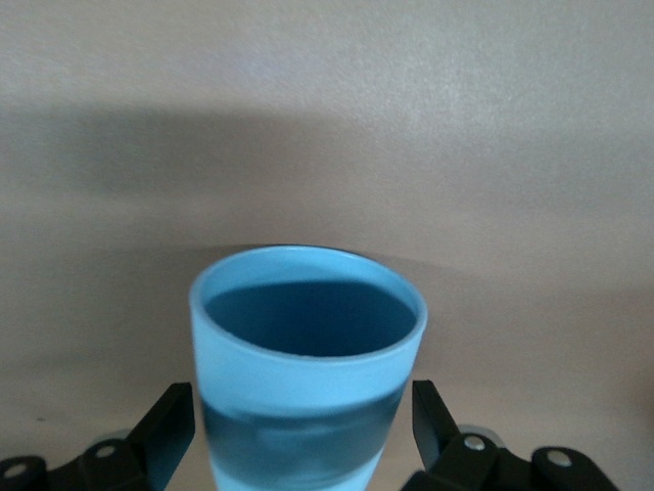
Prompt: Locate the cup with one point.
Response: (306,380)

